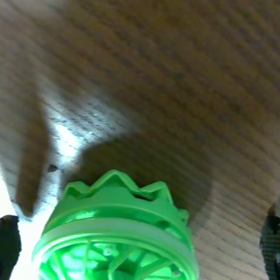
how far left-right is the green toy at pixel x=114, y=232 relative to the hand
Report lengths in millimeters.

Should be 5 mm to the left.

